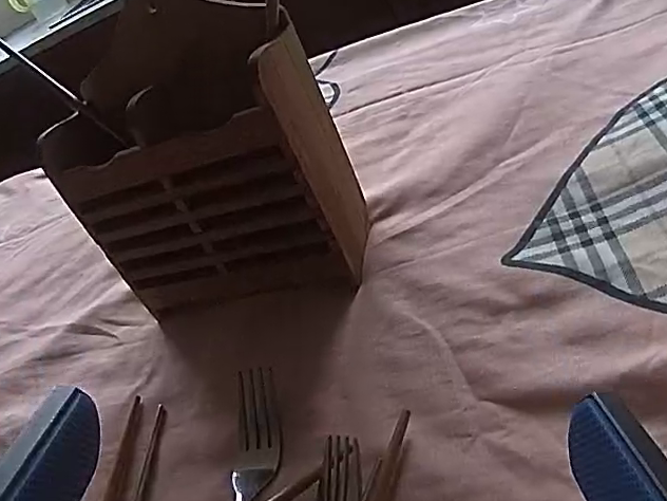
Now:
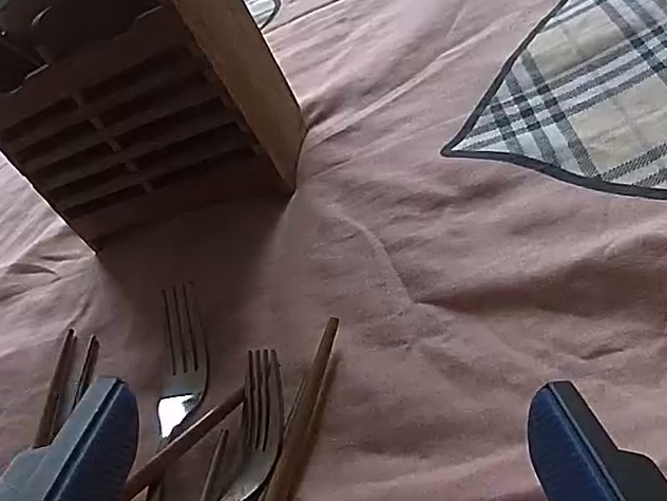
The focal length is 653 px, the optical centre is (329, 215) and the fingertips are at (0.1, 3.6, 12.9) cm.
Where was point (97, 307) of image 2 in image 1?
[164, 377]
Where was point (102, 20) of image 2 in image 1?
[196, 111]
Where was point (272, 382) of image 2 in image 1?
[349, 465]
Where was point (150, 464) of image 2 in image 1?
out of view
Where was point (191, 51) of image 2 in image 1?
[284, 152]
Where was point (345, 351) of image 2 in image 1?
[415, 441]
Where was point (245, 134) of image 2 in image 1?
[323, 231]
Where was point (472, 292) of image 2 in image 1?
[530, 394]
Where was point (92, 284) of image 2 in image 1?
[157, 354]
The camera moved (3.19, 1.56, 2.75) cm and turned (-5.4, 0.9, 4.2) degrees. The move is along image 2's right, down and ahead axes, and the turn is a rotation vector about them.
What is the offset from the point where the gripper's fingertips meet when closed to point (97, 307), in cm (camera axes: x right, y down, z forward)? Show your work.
In image 1: (164, 377)
Lens distortion: too large to triangulate
Depth by eye ≈ 33.8 cm
Right of the camera ≈ -12.7 cm
Down from the camera ≈ 5.0 cm
From the fingertips = (right, down, depth) - fingertips = (-12.7, 5.0, 33.8) - (0.1, 3.6, 12.9) = (-12.8, 1.4, 20.9) cm
Would closing now pinch that exact spot? no
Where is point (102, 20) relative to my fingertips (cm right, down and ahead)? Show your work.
In image 1: (196, 111)
Lens distortion: too large to triangulate
Depth by eye ≈ 30.7 cm
Right of the camera ≈ -11.5 cm
Down from the camera ≈ -9.9 cm
From the fingertips = (right, down, depth) - fingertips = (-11.5, -9.9, 30.7) - (0.1, 3.6, 12.9) = (-11.6, -13.5, 17.8) cm
Would closing now pinch that exact spot? no
